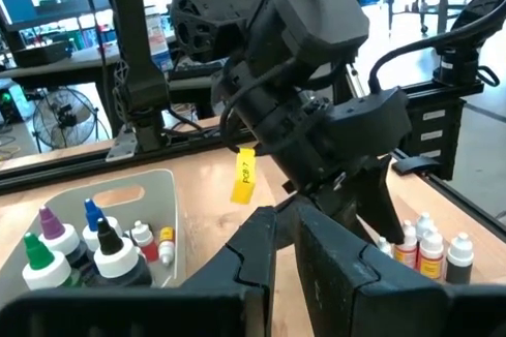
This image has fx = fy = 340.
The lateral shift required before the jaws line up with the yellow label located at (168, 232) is 10.1 cm left.
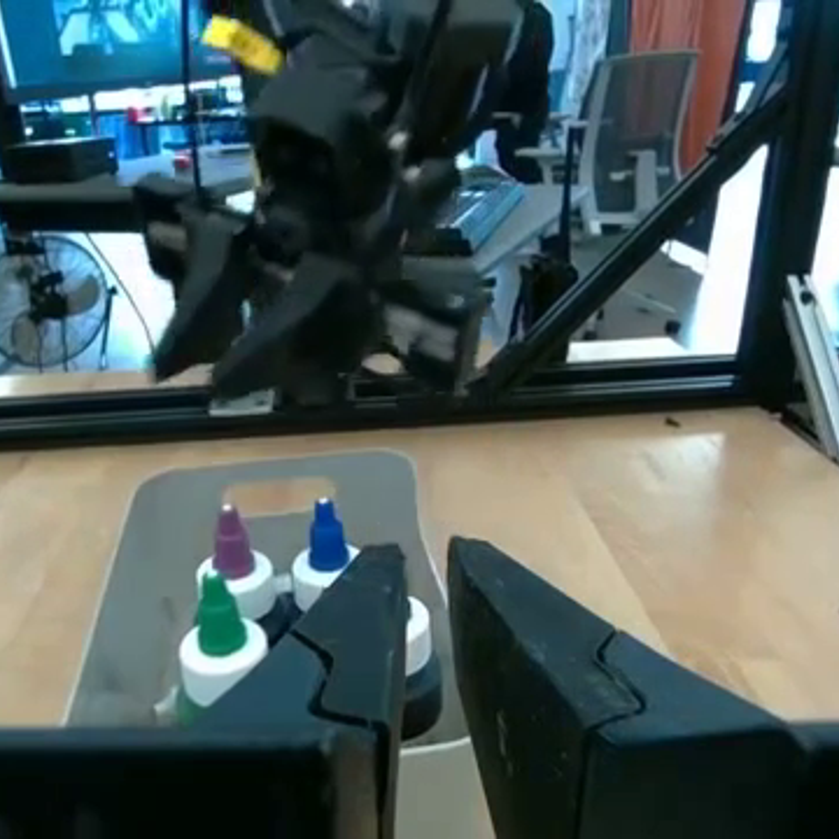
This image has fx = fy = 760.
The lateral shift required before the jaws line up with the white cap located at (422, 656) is 1.3 cm right.
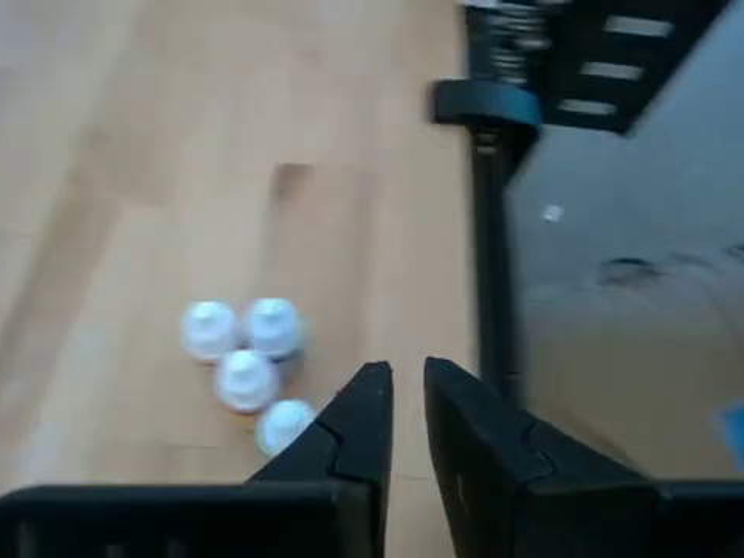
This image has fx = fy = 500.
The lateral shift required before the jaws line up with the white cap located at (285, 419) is 3.0 cm left.
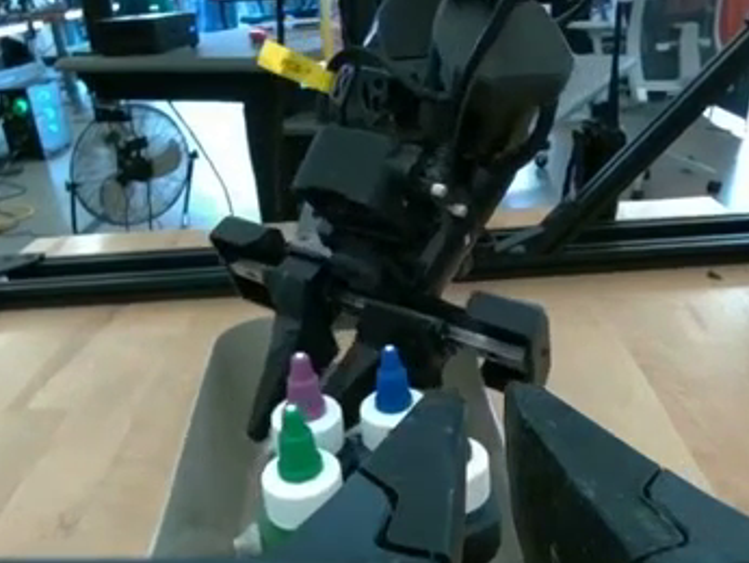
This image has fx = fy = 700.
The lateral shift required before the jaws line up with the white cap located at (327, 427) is 4.1 cm left.
